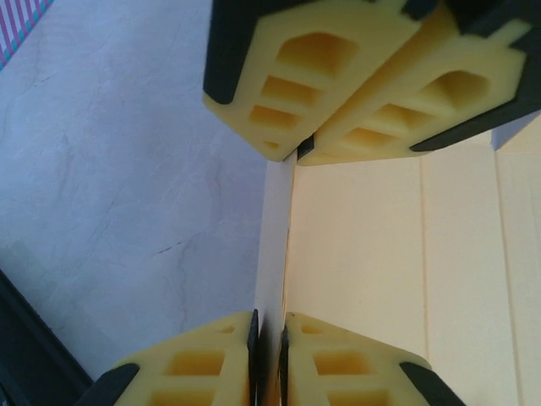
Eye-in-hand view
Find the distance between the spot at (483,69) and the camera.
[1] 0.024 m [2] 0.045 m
[2] 0.045 m
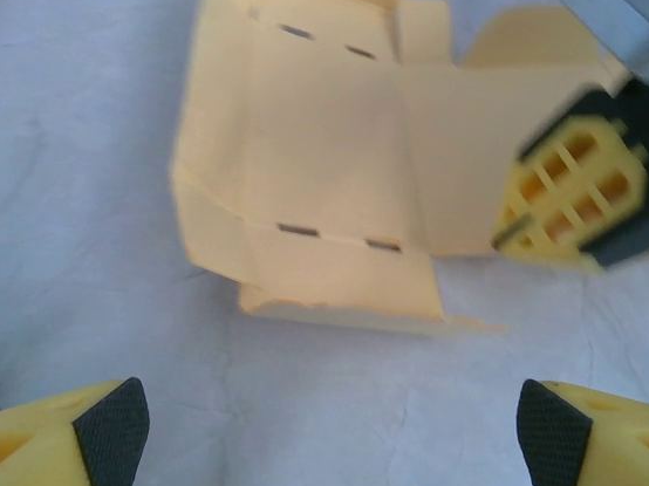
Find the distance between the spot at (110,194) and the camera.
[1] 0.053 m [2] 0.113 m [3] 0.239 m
[3] 0.239 m
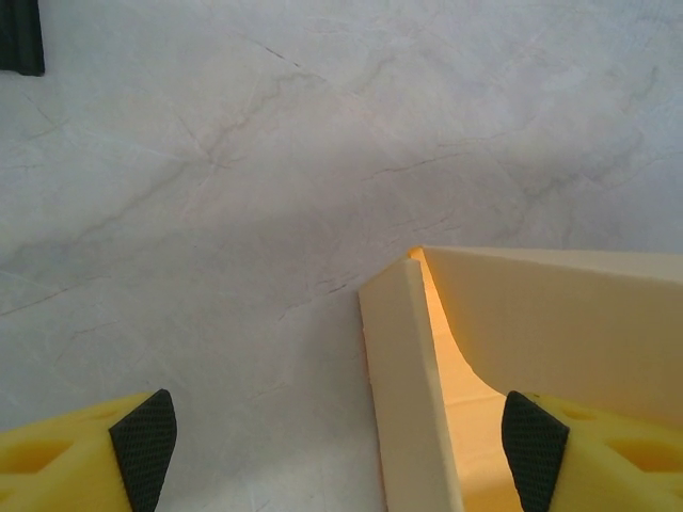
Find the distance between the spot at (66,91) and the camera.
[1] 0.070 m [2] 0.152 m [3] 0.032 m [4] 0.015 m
[2] 0.152 m
